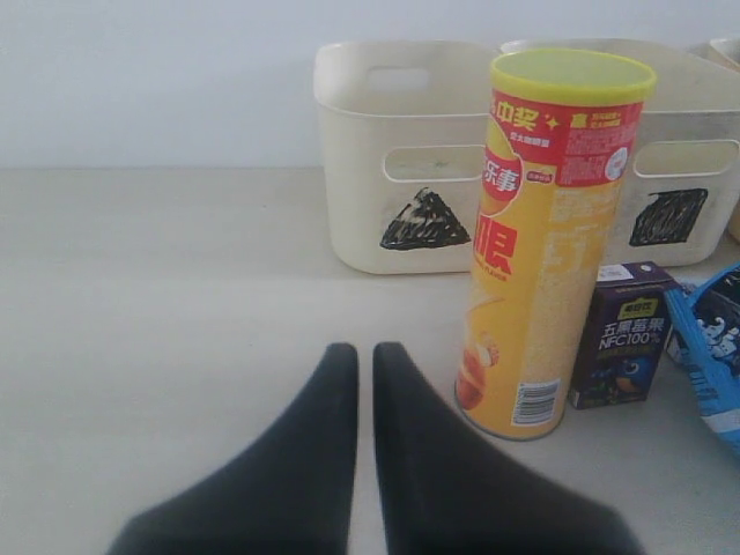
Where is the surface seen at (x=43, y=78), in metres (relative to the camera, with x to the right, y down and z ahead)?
(-0.352, -0.188, 0.623)

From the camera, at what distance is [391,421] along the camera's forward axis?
0.085 meters

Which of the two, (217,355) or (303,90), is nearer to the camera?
(217,355)

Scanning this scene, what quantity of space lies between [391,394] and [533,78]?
179mm

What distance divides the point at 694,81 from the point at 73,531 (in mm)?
591

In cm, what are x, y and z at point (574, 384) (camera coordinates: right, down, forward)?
(12.7, 8.2, 35.3)

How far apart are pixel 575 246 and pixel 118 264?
1.294ft

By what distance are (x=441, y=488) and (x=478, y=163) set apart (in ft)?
1.999

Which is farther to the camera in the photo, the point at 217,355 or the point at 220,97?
the point at 220,97

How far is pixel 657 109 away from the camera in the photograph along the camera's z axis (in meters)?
0.579

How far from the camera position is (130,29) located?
0.599 m

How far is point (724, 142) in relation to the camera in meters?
0.436

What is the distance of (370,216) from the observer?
44.8 cm

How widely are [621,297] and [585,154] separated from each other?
0.349ft

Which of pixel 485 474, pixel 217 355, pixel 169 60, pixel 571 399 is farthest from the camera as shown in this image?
pixel 169 60

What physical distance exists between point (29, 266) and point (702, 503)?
1.715 feet

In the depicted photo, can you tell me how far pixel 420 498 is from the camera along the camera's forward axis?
0.060 m

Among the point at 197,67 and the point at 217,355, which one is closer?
the point at 217,355

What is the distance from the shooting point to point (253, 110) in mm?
649

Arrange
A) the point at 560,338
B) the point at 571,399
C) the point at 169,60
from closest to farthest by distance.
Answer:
the point at 560,338 → the point at 571,399 → the point at 169,60

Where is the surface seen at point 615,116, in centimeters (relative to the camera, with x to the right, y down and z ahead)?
(9.7, -5.3, 22.6)

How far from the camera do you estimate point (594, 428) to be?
34.5 centimetres

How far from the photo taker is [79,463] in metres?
0.322
